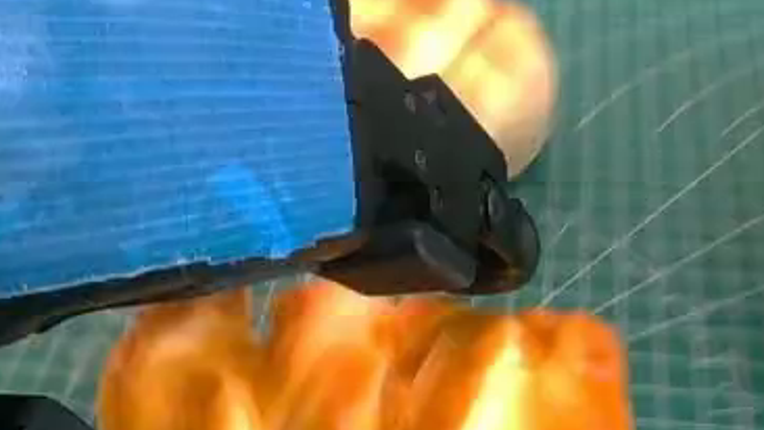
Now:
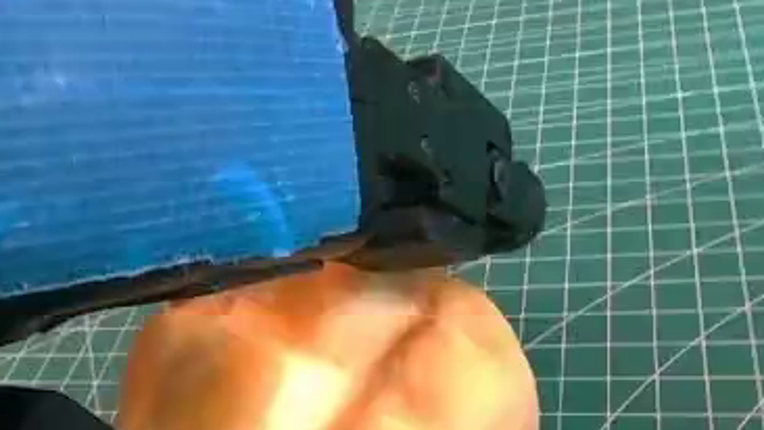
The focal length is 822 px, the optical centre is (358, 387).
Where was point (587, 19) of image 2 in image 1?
out of view
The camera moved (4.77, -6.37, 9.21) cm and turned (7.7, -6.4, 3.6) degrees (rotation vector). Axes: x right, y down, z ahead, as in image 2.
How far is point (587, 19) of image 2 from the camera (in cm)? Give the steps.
Match in image 1: out of view, so can't triangulate
Depth ≈ 27.2 cm
